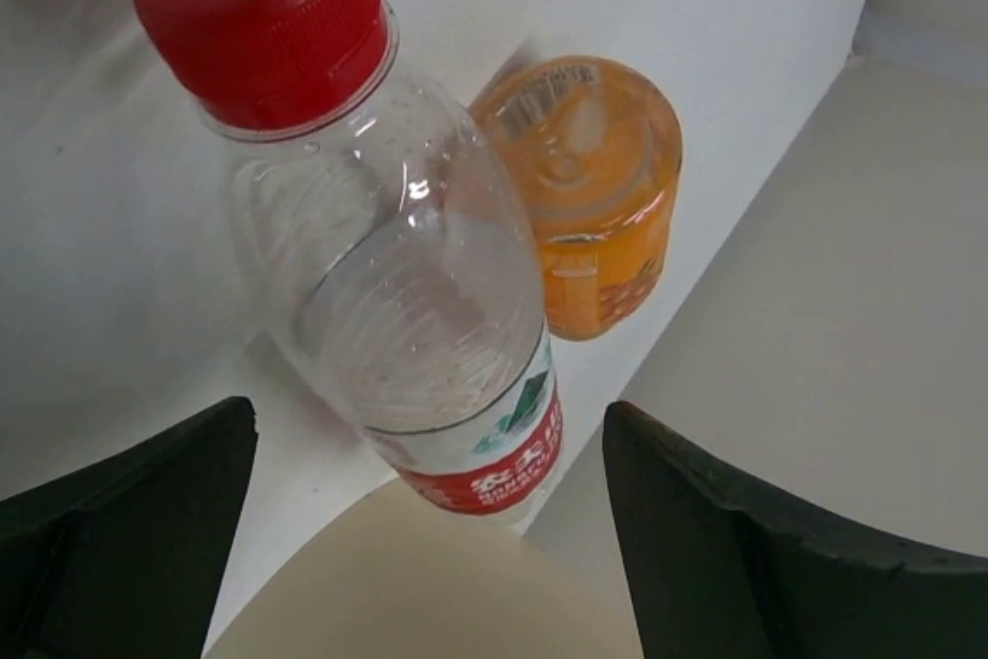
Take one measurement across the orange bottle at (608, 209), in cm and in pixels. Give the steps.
Physical size ≈ 8.2 cm
Opposite edges: (554, 59), (642, 302)
Apparent size = √((642 - 554)² + (302 - 59)²) = 258 px
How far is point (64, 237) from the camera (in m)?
0.122
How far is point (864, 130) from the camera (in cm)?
65.4
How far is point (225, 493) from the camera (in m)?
0.131
